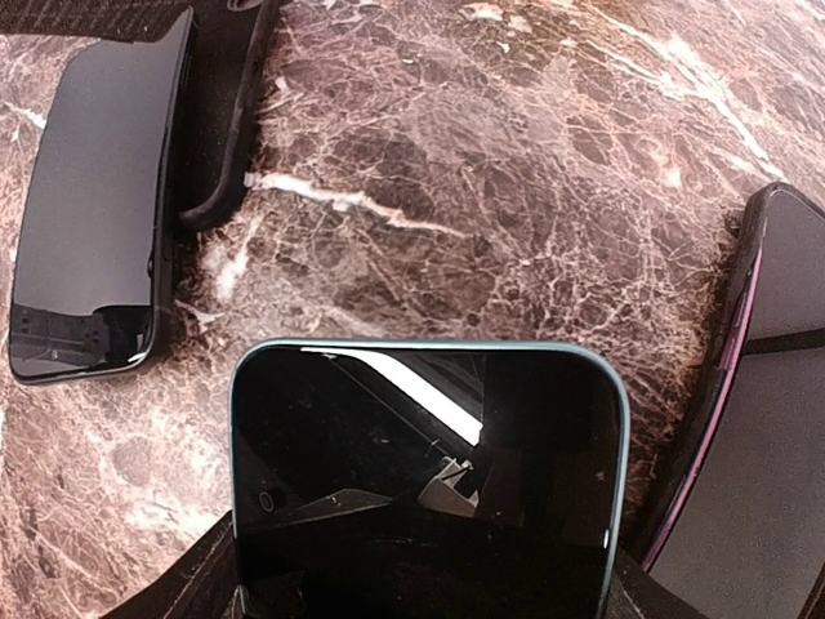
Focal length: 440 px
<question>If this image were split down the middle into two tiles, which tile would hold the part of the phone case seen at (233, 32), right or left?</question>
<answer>left</answer>
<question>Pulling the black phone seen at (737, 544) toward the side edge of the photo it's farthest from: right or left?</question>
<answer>left</answer>
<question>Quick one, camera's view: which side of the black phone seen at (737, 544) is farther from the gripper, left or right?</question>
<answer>right</answer>
